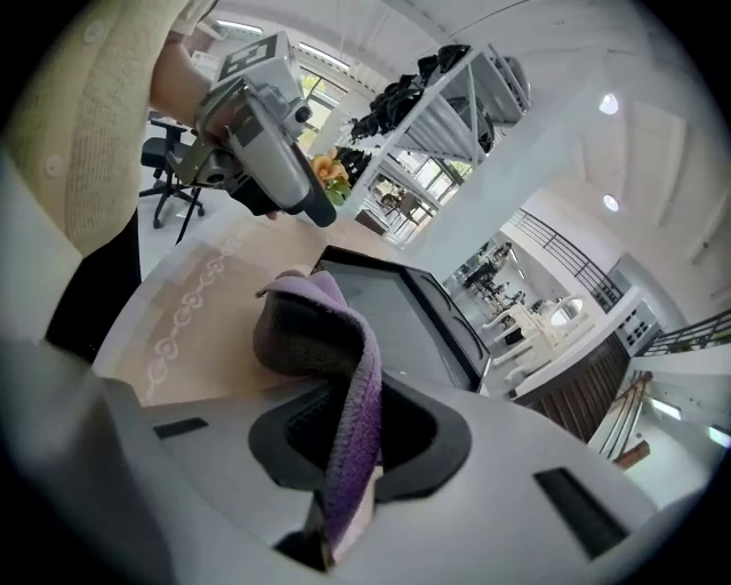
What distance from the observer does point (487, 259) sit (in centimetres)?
382.2

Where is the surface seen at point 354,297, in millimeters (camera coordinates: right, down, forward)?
(-11, 10, 169)

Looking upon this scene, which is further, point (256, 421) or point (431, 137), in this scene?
point (431, 137)

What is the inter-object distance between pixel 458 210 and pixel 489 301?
449.8 cm

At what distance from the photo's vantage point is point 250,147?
8.1 cm

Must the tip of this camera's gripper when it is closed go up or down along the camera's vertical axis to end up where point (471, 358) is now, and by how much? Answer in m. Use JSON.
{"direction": "down", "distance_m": 0.043}

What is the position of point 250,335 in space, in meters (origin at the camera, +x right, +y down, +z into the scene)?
(-0.106, 0.044, 0.140)

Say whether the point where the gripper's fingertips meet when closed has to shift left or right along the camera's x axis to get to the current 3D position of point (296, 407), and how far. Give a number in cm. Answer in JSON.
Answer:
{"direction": "left", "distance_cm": 2.2}

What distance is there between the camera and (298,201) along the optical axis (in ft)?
0.323

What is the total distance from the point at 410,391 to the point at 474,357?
202 mm

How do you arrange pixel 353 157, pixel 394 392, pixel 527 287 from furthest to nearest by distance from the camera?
1. pixel 527 287
2. pixel 353 157
3. pixel 394 392

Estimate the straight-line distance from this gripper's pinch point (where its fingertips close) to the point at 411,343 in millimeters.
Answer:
87

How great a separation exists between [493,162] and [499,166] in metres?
0.046

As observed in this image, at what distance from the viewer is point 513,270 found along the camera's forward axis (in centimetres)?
403.7

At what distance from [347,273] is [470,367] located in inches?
7.74

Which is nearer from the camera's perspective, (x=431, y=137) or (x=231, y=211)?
(x=231, y=211)

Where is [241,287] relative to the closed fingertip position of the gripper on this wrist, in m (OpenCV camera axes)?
(-0.127, -0.053, 0.057)

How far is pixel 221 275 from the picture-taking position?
0.505 feet

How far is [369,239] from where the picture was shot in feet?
1.680

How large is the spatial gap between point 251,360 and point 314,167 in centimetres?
28.9

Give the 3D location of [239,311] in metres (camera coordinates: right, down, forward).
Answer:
(-0.123, 0.023, 0.146)

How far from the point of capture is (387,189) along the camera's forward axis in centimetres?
454.8

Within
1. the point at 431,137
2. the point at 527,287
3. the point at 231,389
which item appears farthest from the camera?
the point at 527,287

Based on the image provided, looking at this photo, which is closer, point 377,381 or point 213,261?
point 377,381

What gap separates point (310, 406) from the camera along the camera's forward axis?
2.56 inches

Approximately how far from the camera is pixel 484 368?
20.9cm

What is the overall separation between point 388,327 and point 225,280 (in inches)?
7.06
